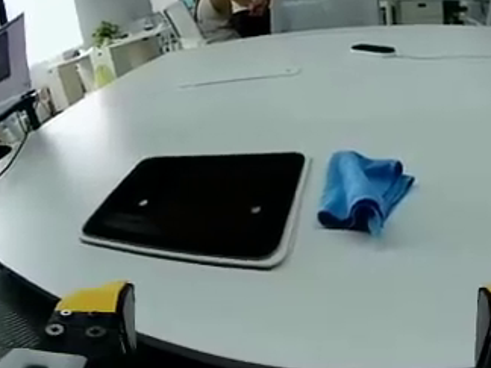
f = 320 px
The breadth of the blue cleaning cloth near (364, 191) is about 67 millimetres.
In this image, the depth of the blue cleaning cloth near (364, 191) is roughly 234 millimetres.
